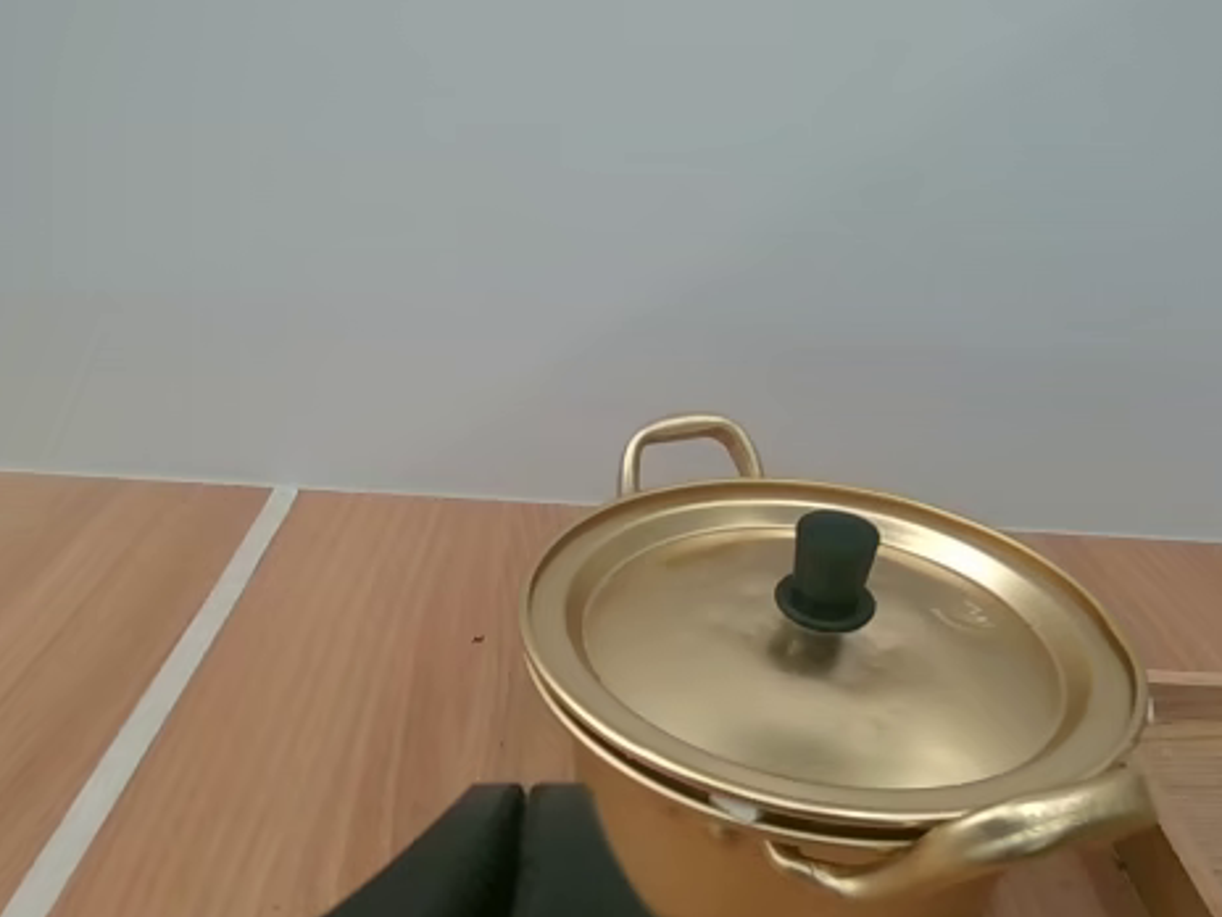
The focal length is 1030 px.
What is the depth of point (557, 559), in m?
0.306
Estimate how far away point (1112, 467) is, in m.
0.488
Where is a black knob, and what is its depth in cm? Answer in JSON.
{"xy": [825, 599], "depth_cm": 27.7}
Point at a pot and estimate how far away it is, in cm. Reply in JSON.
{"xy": [838, 704], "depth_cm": 25.4}
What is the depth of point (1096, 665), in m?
0.275
